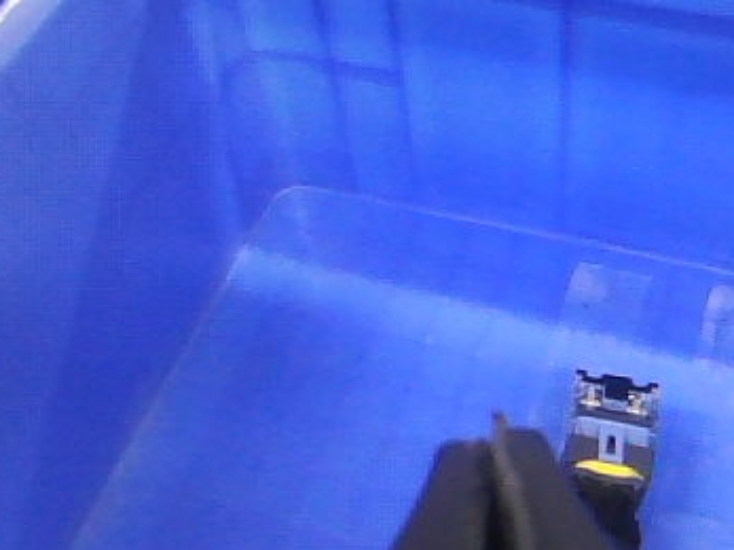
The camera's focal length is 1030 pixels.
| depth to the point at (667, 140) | 34.9 cm |
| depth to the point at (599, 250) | 40.4 cm |
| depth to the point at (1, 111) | 28.5 cm |
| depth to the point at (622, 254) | 40.1 cm |
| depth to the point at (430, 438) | 37.0 cm |
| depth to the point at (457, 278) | 40.9 cm |
